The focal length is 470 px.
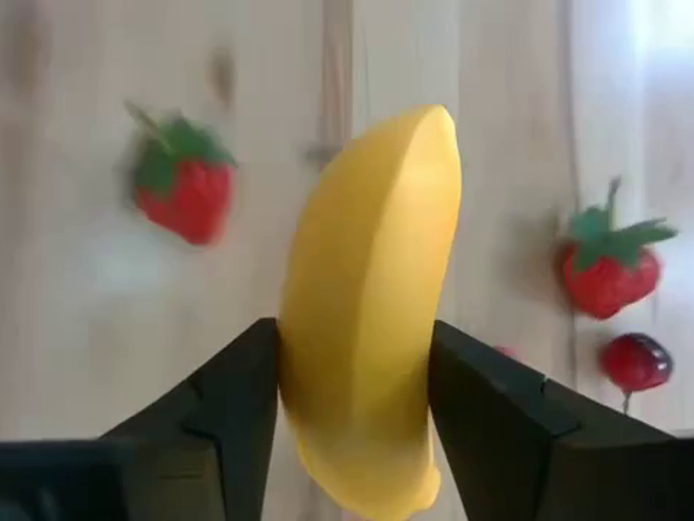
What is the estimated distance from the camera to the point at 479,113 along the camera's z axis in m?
0.194

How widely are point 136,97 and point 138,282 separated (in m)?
0.065

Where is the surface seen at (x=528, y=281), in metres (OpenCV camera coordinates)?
(0.074, 0.009, 0.199)

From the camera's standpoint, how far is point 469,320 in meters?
0.192

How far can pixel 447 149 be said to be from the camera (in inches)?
3.51

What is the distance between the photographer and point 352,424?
0.292ft

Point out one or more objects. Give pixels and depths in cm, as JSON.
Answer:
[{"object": "banana", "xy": [369, 359], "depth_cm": 8.5}]

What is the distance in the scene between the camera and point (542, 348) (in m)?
0.200

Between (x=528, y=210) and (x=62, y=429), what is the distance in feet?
0.636

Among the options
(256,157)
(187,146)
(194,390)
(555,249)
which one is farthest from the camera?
(555,249)

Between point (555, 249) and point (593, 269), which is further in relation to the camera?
point (555, 249)

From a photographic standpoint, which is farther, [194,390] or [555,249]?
[555,249]

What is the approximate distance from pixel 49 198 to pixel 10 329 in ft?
0.150

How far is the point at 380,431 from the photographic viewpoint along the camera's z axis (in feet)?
0.299

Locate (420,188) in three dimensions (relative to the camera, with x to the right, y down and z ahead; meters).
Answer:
(0.013, -0.013, 0.084)

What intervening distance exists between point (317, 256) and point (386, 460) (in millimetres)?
44

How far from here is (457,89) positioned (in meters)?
0.192

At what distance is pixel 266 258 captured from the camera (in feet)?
0.566
